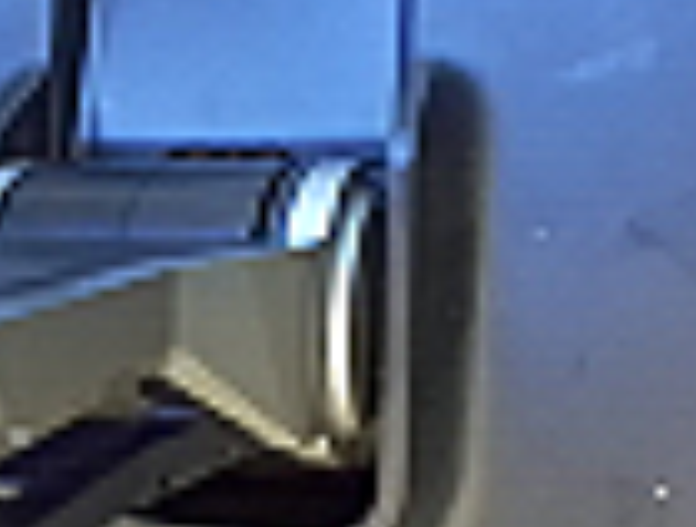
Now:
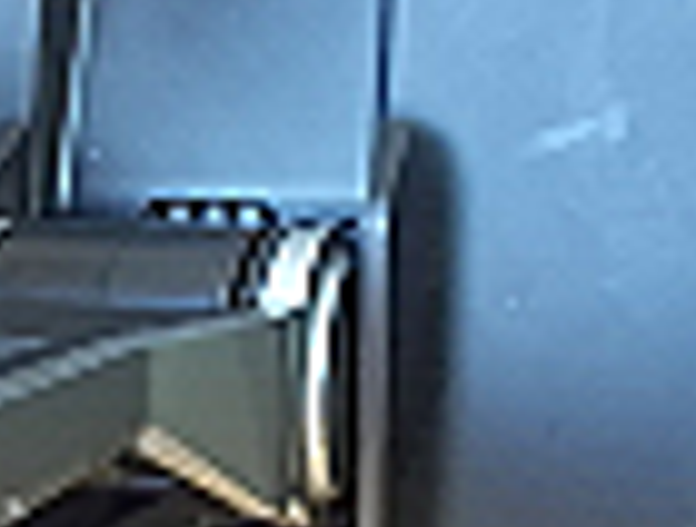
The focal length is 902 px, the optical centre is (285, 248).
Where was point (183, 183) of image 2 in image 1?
[204, 128]
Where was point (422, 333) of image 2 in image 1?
[444, 274]
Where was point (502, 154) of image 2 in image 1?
[525, 92]
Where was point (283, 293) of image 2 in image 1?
[304, 229]
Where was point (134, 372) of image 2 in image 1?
[158, 293]
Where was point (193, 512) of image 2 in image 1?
[223, 442]
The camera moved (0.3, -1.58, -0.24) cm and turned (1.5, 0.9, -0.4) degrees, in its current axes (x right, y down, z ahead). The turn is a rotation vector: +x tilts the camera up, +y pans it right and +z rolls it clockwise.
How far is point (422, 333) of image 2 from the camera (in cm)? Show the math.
In image 1: (444, 274)
Lens distortion: small
Corrected for the turn = (444, 274) rotated by (-1.5, -0.9, 0.4) degrees = (429, 299)
Disparity in y = 299 - 333 = -34 px
Pixels from centre = 299 - 248 = 51 px
Depth = (focal length * move down - pixels from centre * move ahead) / disparity = (902 * (-1.58) - 51 * (-0.24)) / (-34) = (-1425.16 - (-12.24)) / (-34) = -1412.92 / (-34) = 41.6 cm
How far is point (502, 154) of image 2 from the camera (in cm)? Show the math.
In image 1: (525, 92)
Lens distortion: small
Corrected for the turn = (525, 92) rotated by (-1.5, -0.9, 0.4) degrees = (510, 118)
Disparity in y = 118 - 154 = -36 px
Pixels from centre = 118 - 248 = -130 px
Depth = (focal length * move down - pixels from centre * move ahead) / disparity = (902 * (-1.58) - (-130) * (-0.24)) / (-36) = (-1425.16 - 31.2) / (-36) = -1456.36 / (-36) = 40.5 cm
